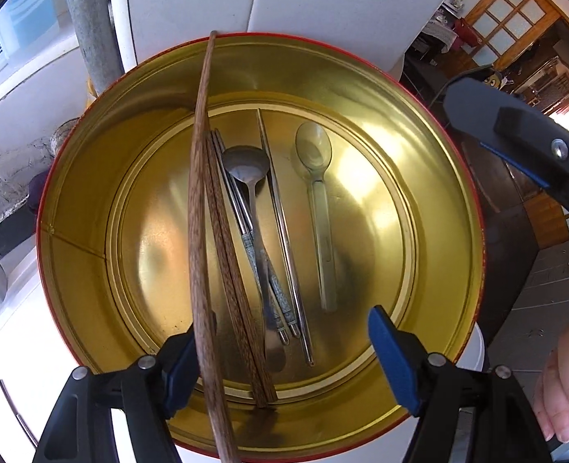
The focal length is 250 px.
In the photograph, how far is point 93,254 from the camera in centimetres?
13.7

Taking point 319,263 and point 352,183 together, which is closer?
point 319,263

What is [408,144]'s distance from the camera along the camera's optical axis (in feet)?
0.63

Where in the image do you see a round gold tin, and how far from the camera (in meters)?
[89, 207], 0.135 meters

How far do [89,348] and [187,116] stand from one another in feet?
0.66

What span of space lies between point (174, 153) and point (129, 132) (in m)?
0.05

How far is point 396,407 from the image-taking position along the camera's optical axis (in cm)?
9.5

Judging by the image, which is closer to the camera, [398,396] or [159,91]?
[398,396]

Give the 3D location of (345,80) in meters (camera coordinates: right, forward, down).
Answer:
(0.052, 0.188, -0.133)

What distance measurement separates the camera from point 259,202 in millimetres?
192

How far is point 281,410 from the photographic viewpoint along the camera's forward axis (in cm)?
13.7

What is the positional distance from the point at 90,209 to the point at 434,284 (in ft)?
0.85

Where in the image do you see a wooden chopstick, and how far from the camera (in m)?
[229, 261], 0.170 m

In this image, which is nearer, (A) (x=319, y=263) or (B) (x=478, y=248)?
(B) (x=478, y=248)

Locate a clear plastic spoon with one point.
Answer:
[319, 207]

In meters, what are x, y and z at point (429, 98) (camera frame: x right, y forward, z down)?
(0.923, 1.262, -0.880)

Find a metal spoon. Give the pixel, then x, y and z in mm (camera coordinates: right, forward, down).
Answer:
(251, 183), at (-25, 184, -36)

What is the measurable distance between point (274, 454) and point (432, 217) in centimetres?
20.3

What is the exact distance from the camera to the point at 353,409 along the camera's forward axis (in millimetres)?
114

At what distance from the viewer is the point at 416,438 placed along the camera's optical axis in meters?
0.04

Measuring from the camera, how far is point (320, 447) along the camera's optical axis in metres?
0.08
